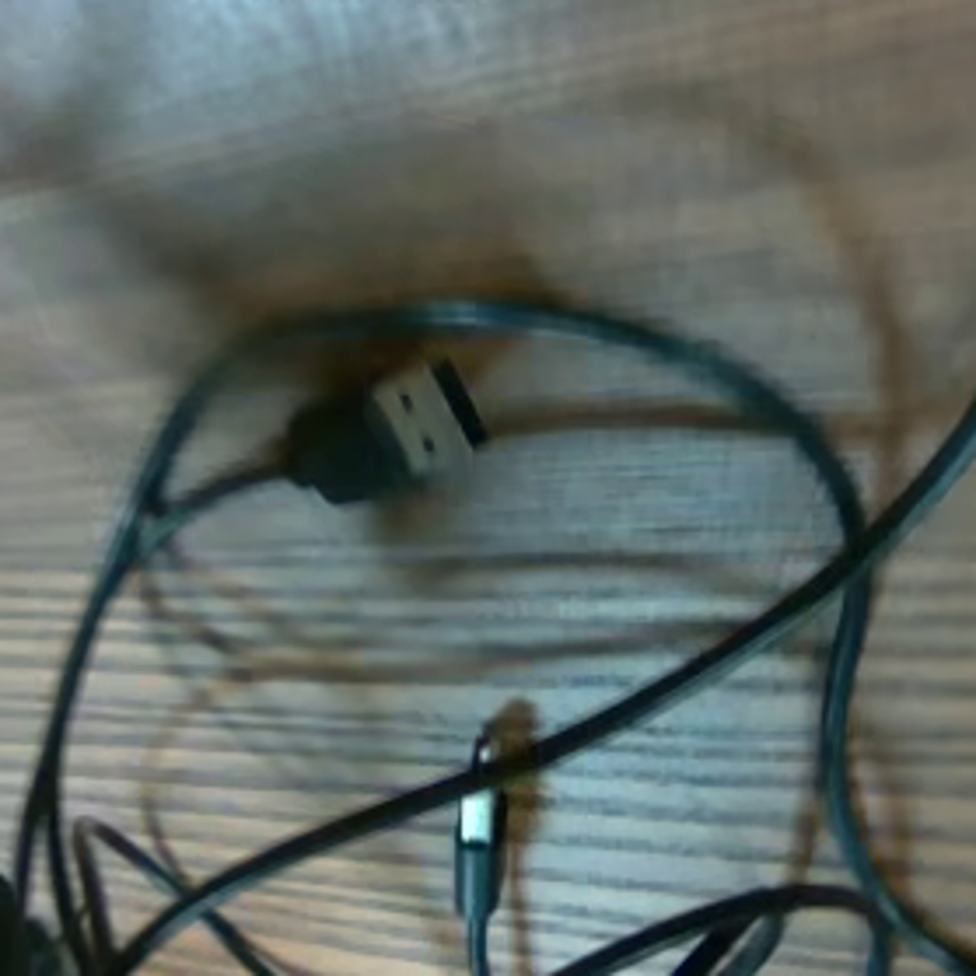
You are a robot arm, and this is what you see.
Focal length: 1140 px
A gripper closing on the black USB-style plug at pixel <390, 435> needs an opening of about 0.6 inches.
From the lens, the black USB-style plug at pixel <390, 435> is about 5.8 inches away.
